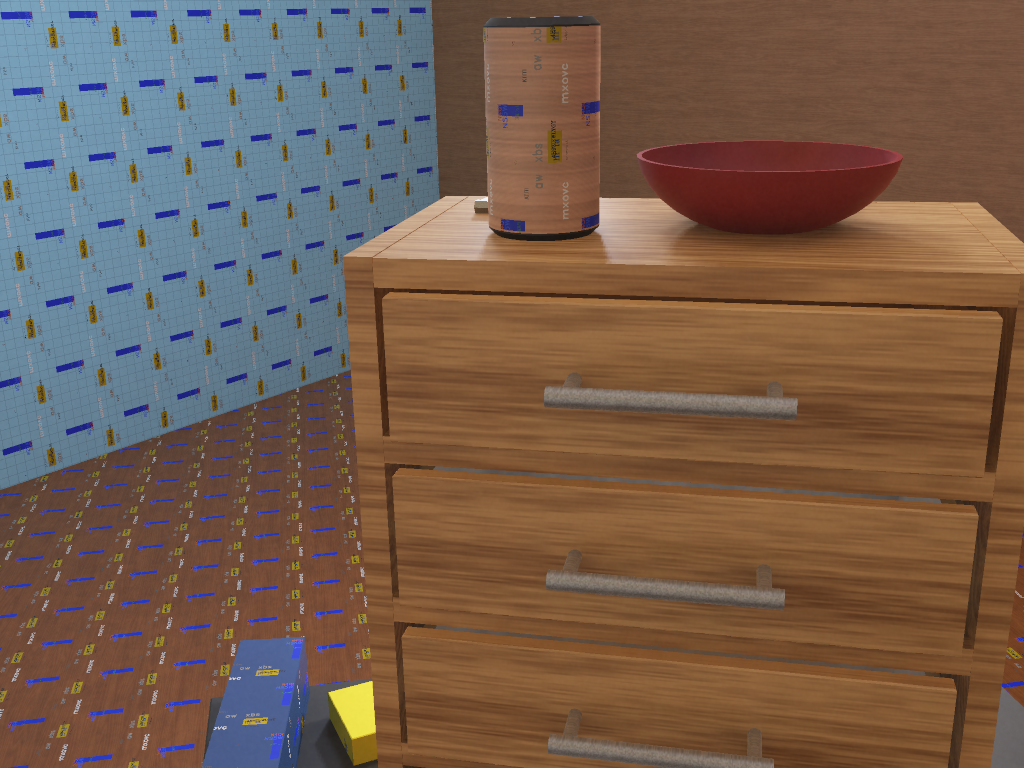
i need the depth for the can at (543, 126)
61.2 centimetres
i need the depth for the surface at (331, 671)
285.7 centimetres
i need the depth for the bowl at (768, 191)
59.5 centimetres
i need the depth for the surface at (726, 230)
64.8 centimetres
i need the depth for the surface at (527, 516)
61.7 centimetres
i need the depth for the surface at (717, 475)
59.9 centimetres
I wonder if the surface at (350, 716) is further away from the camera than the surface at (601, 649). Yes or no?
yes
